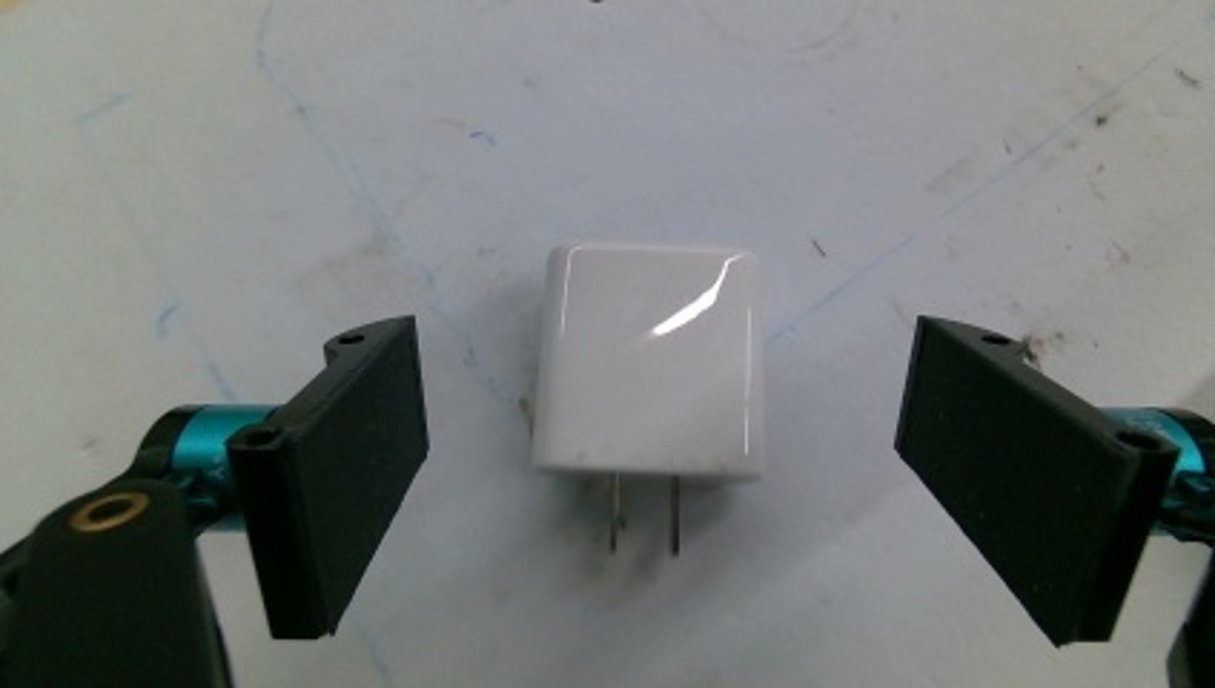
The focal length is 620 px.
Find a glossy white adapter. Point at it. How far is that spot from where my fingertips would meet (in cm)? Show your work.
Where the fingertips would meet: at (660, 385), depth ≈ 11.4 cm
Glossy white adapter: at (651, 356), depth ≈ 12.8 cm
Forward = object depth - fingertip depth = 12.8 - 11.4 = 1.4 cm
Right of the fingertips ≈ -0.1 cm
Down from the fingertips ≈ -0.5 cm
Total distance = √(forward² + right² + down²) = √(1.4² + (-0.1)² + (-0.5)²) = 1.5 cm
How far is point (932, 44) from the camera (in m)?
0.185
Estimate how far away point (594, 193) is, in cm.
16.9
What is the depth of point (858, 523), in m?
0.145
